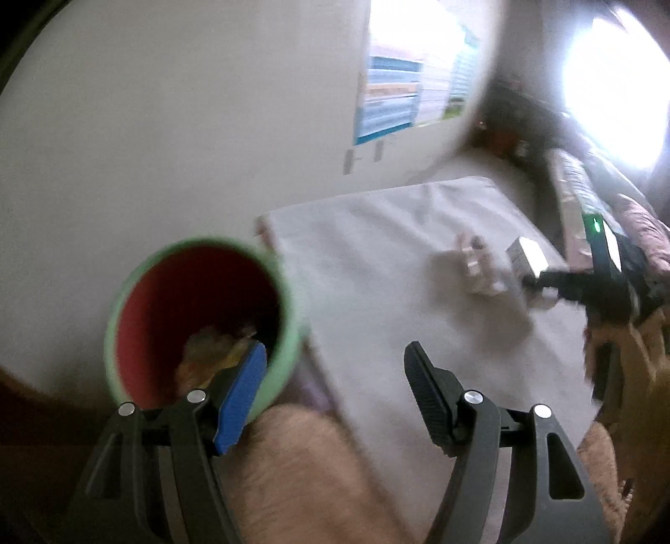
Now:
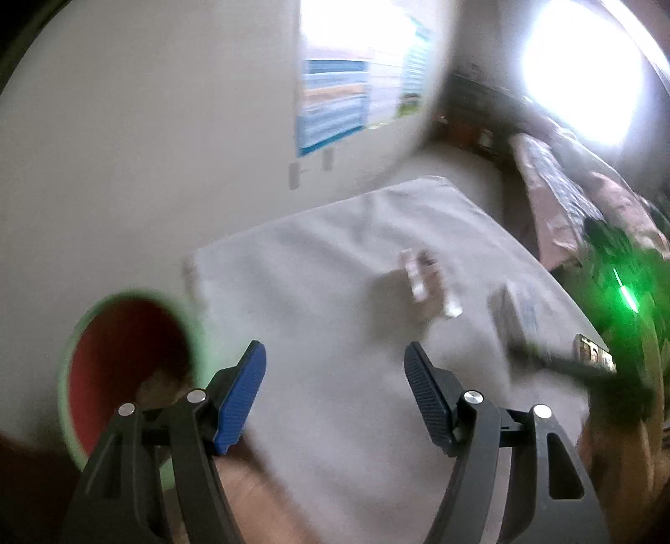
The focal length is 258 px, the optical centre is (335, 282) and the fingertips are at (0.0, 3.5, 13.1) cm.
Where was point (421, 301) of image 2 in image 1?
[474, 275]
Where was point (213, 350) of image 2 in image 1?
[295, 297]
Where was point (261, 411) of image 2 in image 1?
[337, 356]
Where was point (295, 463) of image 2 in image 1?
[367, 406]
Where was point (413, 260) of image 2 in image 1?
[467, 242]
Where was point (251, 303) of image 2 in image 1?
[327, 261]
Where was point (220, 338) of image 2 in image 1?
[301, 287]
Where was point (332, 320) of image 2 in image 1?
[399, 284]
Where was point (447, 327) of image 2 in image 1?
[492, 302]
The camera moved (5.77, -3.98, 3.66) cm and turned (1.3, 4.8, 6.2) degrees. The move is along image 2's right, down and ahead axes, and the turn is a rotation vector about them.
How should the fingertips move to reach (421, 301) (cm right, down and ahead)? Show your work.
In image 1: (474, 275)
Lens distortion: too large to triangulate
Depth by eye ≈ 27.7 cm
Right of the camera ≈ 9.6 cm
Down from the camera ≈ 2.2 cm
Offset = (right, down, depth) - fingertips = (9.6, 2.2, 27.7) - (0.0, 3.5, 13.1) = (9.6, -1.3, 14.6) cm
Is that point where the fingertips would close? no
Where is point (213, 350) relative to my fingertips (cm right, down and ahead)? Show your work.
In image 1: (295, 297)
Lens distortion: too large to triangulate
Depth by eye ≈ 23.7 cm
Right of the camera ≈ -12.5 cm
Down from the camera ≈ 6.9 cm
Offset = (right, down, depth) - fingertips = (-12.5, 6.9, 23.7) - (0.0, 3.5, 13.1) = (-12.5, 3.4, 10.6) cm
Is that point where the fingertips would close? no
